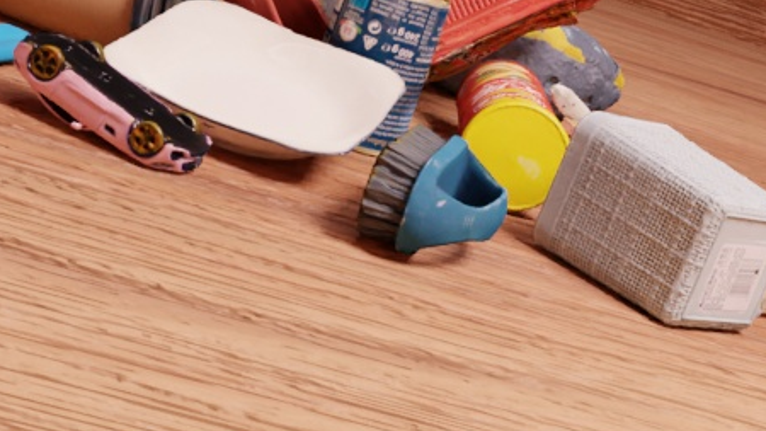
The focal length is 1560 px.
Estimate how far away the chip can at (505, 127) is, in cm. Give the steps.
Opposite edges: (469, 73), (546, 195)
Physical size across the line of sight ≈ 10.1 cm
Size in the image = √((546 − 469)² + (195 − 73)²) = 144 px
Distance from the camera = focal length × physical size / size in the image = 1560 × 10.1 / 144 = 109.4 cm
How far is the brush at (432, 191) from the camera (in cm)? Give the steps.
Opposite edges: (360, 202), (507, 201)
Physical size across the line of sight ≈ 8.1 cm
Size in the image = √((507 − 360)² + (202 − 201)²) = 147 px
Distance from the camera = focal length × physical size / size in the image = 1560 × 8.1 / 147 = 86.0 cm
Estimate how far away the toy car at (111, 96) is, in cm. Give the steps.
Opposite edges: (24, 38), (194, 171)
Physical size across the line of sight ≈ 11.8 cm
Size in the image = √((194 − 24)² + (171 − 38)²) = 216 px
Distance from the camera = focal length × physical size / size in the image = 1560 × 11.8 / 216 = 85.2 cm
